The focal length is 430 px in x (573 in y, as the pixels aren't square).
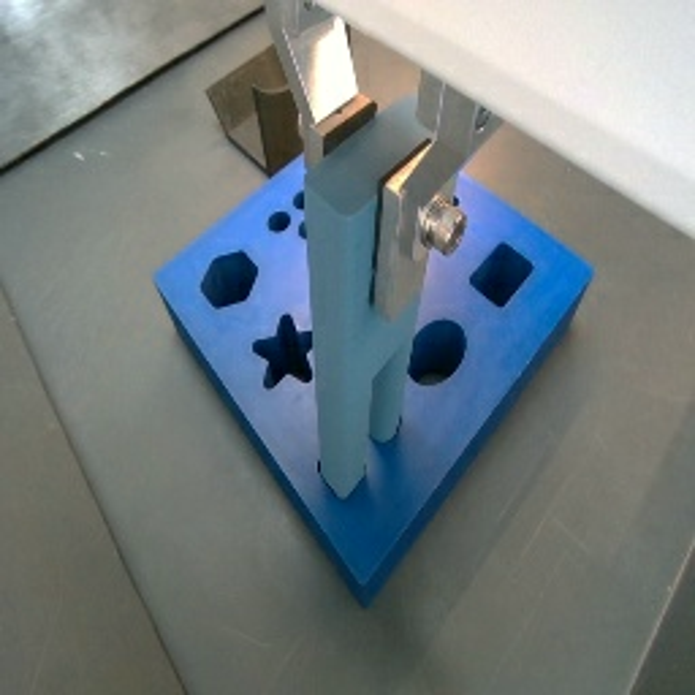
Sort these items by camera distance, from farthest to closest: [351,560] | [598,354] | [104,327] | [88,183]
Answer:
[88,183]
[104,327]
[598,354]
[351,560]

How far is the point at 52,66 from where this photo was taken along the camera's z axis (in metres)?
0.490

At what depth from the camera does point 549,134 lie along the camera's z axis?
72 mm

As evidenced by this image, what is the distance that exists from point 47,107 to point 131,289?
0.250 metres

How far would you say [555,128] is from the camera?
7.1 centimetres

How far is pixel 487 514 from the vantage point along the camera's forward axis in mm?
277

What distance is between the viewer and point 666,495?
27.5 centimetres

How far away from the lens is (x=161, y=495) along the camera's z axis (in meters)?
0.297

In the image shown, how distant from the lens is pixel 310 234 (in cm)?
13.5

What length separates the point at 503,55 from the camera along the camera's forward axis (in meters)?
0.072

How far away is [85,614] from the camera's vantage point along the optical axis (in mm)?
236

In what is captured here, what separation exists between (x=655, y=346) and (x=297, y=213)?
0.948ft

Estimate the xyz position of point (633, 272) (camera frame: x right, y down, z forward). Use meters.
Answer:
(0.250, -0.049, 0.357)

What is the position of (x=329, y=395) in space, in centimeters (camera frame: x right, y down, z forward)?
(-0.4, 1.4, 18.3)

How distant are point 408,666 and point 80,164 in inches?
19.63

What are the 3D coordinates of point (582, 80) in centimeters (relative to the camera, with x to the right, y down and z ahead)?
(3.8, -3.2, 6.6)

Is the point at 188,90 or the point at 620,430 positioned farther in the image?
the point at 188,90

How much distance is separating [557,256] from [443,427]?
0.451 ft

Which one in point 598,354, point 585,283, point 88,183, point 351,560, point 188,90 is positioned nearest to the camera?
point 351,560

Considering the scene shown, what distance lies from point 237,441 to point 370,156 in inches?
8.71

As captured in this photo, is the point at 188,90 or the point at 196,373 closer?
the point at 196,373

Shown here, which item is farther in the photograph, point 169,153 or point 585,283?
point 169,153

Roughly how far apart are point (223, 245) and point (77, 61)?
1.122 feet
